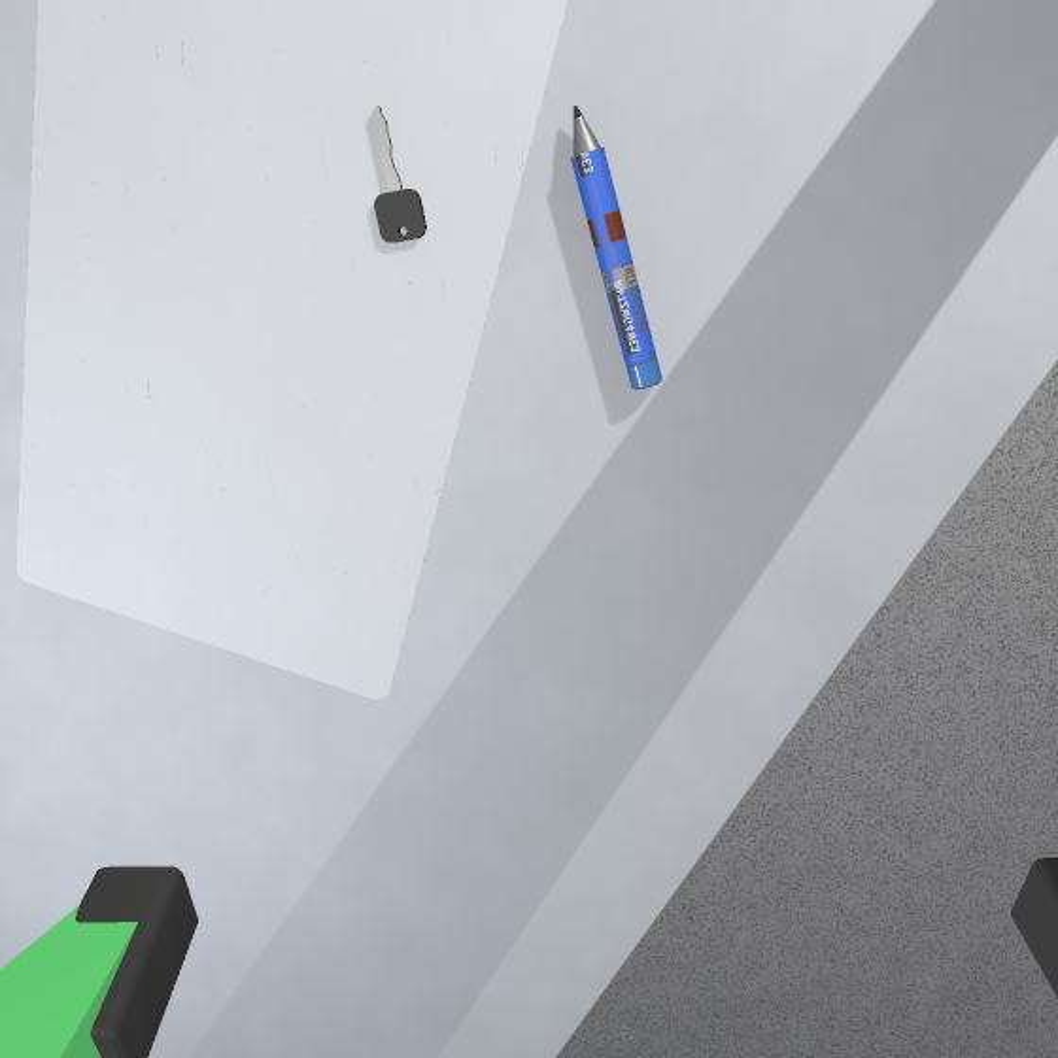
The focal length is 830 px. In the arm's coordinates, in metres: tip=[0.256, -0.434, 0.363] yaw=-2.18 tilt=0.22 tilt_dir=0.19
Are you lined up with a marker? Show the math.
Marker: at (613, 255)
Going straight down, the gripper lands at: (649, 397)
Offset right in the picture ~ -0.018 m
Offset up in the picture ~ 0.063 m
Picture right, in the arm's axes = (cos(yaw), sin(yaw)) = (cos(-2.18), sin(-2.18)) = (-0.572, -0.820)
Picture up, in the arm's axes = (-sin(yaw), cos(yaw)) = (0.820, -0.572)
Move = offset right * picture right + offset up * picture up = -0.018 * (-0.572, -0.820) + 0.063 * (0.820, -0.572) = (0.062, -0.021) m
New position = tip + move = (0.256, -0.434) + (0.062, -0.021) = (0.318, -0.455) m
Length of the move = sqrt(0.062**2 + (-0.021)**2) = 0.065 m
Lined up (within 0.02 m)? 0.065 >= 0.02, so no
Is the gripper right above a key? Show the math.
Key: at (397, 199)
Going straight down, the gripper lands at: (649, 397)
Offset right in the picture ~ -0.113 m
Offset up in the picture ~ 0.086 m
Picture right, in the arm's axes = (cos(yaw), sin(yaw)) = (cos(-2.18), sin(-2.18)) = (-0.572, -0.820)
Picture up, in the arm's axes = (-sin(yaw), cos(yaw)) = (0.820, -0.572)
Move = offset right * picture right + offset up * picture up = -0.113 * (-0.572, -0.820) + 0.086 * (0.820, -0.572) = (0.135, 0.043) m
New position = tip + move = (0.256, -0.434) + (0.135, 0.043) = (0.391, -0.391) m
Length of the move = sqrt(0.135**2 + 0.043**2) = 0.142 m
Lined up (within 0.02 m)? 0.142 >= 0.02, so no
